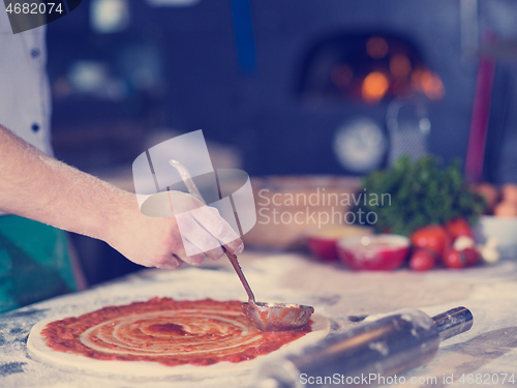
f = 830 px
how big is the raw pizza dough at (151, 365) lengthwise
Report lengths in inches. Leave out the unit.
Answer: 14
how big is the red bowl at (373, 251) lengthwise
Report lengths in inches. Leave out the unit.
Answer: 5
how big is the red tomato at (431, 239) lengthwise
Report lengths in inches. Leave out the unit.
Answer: 3
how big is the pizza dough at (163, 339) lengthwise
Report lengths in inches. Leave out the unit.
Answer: 15
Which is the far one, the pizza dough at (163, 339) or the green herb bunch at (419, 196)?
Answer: green herb bunch
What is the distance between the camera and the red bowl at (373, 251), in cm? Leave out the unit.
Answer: 143
